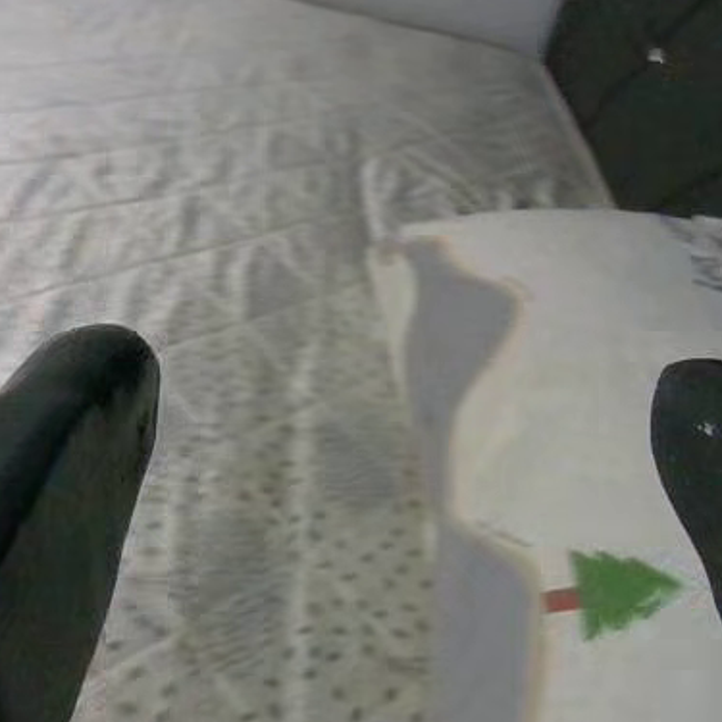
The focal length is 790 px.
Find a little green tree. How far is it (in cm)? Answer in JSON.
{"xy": [618, 590], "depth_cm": 34.7}
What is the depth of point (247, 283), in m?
0.671
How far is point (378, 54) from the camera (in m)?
1.145
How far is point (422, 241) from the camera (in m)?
0.637
